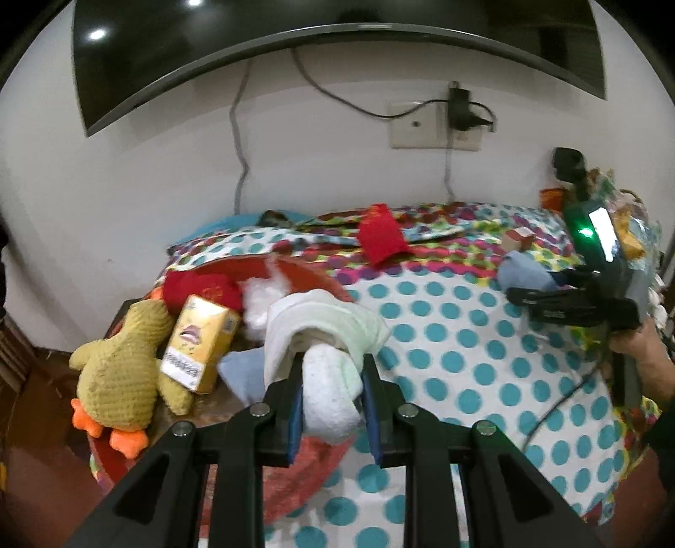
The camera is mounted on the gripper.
1. Let me know the depth of the small blue cloth seen at (243,375).
Its depth is about 19.6 cm.
2. Let me know the depth of the yellow plush duck seen at (122,358).
Its depth is about 18.6 cm.
3. Let me know the depth of the red tray seen at (312,274).
Its depth is about 28.6 cm.
4. Let me know the depth of the yellow box seen at (198,342).
Its depth is about 21.4 cm.
5. Let me know the depth of the rolled white cloth seen at (325,329).
Its depth is about 11.0 cm.
6. Let me know the depth of pixel (457,438).
Its depth is about 6.5 cm.
7. How much is the distance from the yellow box seen at (198,342) to the yellow plush duck seen at (122,358)?
Looks like 8.9 cm.
8. Camera-to-pixel (179,246) range?
I'd estimate 43.5 cm.
